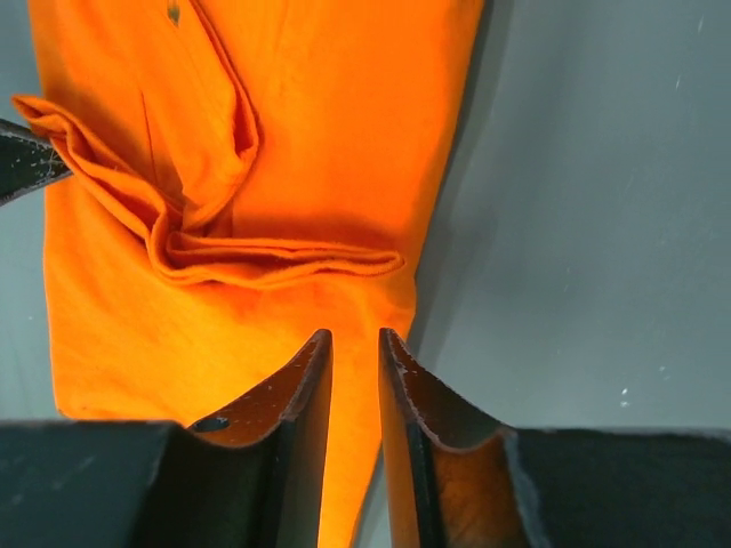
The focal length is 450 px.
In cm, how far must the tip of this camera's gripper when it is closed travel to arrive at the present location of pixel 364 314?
2.3

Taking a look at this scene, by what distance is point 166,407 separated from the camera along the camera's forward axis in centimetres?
25.7

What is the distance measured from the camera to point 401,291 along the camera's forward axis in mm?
158

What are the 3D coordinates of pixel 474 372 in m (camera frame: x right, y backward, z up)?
(0.045, -0.183, -0.039)

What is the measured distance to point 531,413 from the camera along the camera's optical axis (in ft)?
0.585

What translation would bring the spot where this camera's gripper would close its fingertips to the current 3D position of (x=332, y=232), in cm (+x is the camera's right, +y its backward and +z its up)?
(-0.9, -2.4, 3.8)

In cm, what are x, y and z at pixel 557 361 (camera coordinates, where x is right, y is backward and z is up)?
(7.2, -16.6, -3.1)

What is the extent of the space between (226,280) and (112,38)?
11.3 centimetres

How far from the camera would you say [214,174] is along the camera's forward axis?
179 mm

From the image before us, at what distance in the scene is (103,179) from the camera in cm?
19.8

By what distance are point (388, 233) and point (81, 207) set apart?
16.3 cm

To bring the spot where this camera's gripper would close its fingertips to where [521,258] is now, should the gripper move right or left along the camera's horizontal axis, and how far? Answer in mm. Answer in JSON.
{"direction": "right", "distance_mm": 59}

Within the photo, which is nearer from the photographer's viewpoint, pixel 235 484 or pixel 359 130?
pixel 235 484

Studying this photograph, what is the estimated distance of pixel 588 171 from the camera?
0.463ft

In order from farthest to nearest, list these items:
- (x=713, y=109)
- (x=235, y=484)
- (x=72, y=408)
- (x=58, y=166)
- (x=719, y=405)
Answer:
(x=72, y=408) > (x=58, y=166) > (x=719, y=405) > (x=713, y=109) > (x=235, y=484)

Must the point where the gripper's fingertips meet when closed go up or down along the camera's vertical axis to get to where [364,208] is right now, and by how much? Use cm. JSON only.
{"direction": "up", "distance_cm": 4.6}

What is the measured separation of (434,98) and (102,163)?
6.08 inches

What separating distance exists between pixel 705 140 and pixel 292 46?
5.17 inches

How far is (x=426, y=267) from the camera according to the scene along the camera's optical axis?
17.6 centimetres

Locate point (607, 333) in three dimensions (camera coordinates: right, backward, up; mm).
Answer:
(85, -156, -20)

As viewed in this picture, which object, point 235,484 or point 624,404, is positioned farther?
point 624,404

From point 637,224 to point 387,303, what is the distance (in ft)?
0.280

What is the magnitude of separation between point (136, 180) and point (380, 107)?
0.372 feet

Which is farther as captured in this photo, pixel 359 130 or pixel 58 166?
pixel 58 166

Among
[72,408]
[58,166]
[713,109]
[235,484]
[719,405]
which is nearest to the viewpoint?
[235,484]

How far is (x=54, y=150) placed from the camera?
0.209 metres

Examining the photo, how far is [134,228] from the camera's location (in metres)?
0.200
